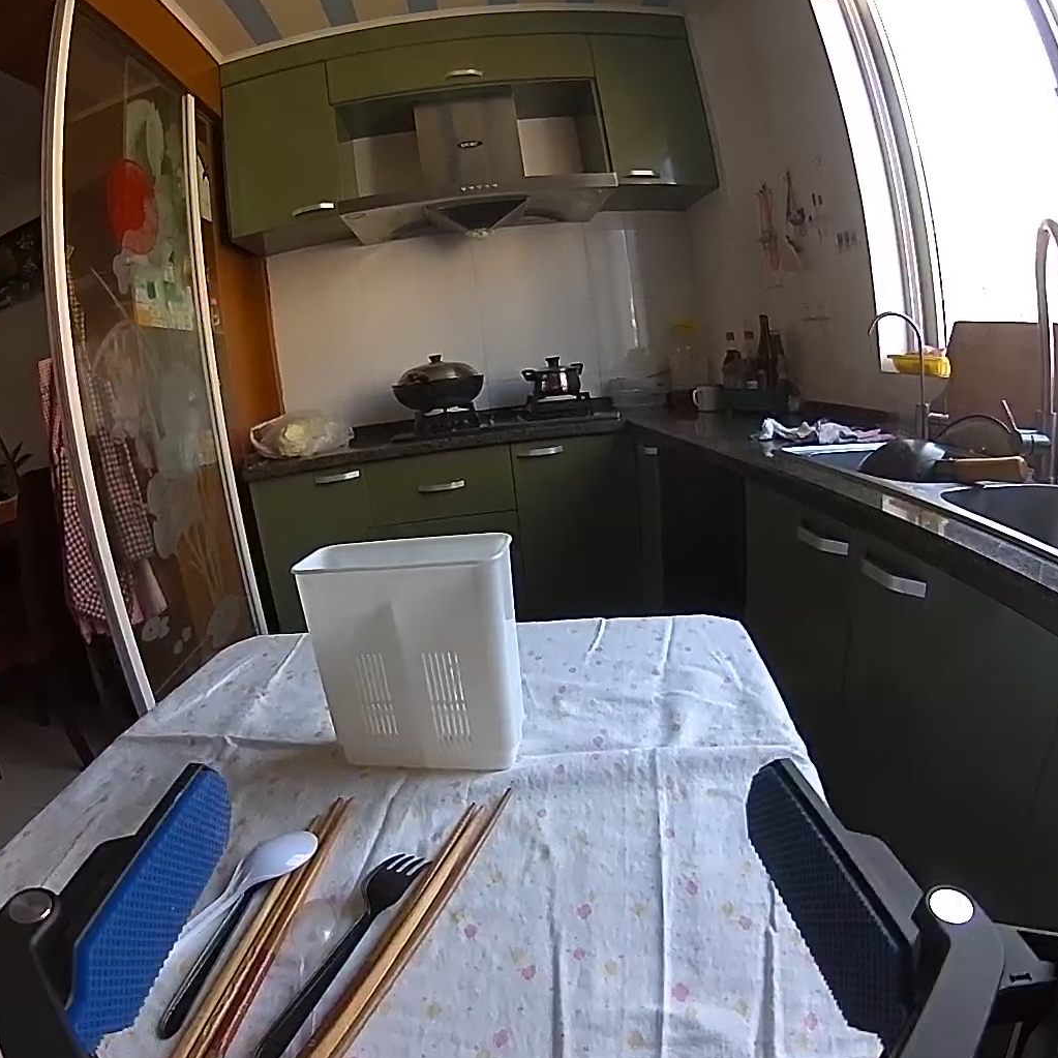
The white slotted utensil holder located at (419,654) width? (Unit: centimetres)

Around 14.3 centimetres, I'd say.

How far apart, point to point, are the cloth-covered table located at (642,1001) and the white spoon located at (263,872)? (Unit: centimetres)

Around 22.7 centimetres, point to point.

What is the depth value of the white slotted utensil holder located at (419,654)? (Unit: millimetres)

About 415 millimetres.

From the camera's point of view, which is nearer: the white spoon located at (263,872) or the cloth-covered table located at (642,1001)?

The cloth-covered table is the nearer one.

